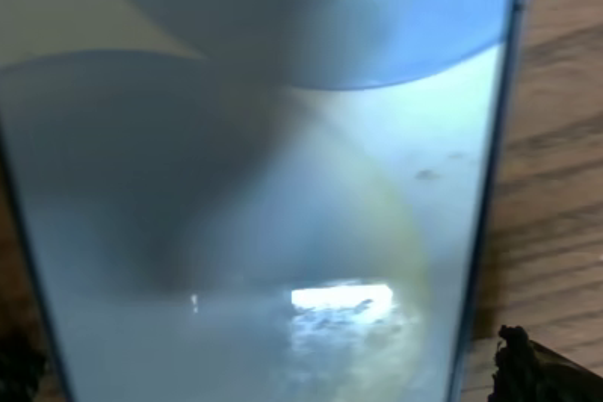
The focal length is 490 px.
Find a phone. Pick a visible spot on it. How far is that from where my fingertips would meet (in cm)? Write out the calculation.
Where the fingertips would meet: at (263, 360), depth ≈ 9.5 cm
Phone: at (242, 67), depth ≈ 7.1 cm
Forward = object depth − fingertip depth = 7.1 − 9.5 = -2.4 cm
Right of the fingertips ≈ -0.3 cm
Down from the fingertips ≈ -5.1 cm
Distance = √(forward² + right² + down²) = √((-2.4)² + (-0.3)² + (-5.1)²) = 5.6 cm
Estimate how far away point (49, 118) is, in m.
0.073
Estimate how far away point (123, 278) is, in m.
0.085
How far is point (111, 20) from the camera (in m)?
0.068
